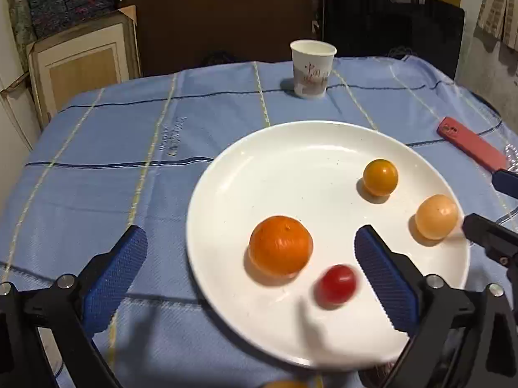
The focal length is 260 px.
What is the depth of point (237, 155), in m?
0.258
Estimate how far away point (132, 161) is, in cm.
30.1
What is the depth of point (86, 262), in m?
0.195
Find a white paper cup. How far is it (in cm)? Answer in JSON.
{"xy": [312, 56], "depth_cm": 34.2}
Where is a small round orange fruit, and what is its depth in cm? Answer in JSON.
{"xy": [280, 242], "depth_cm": 16.7}
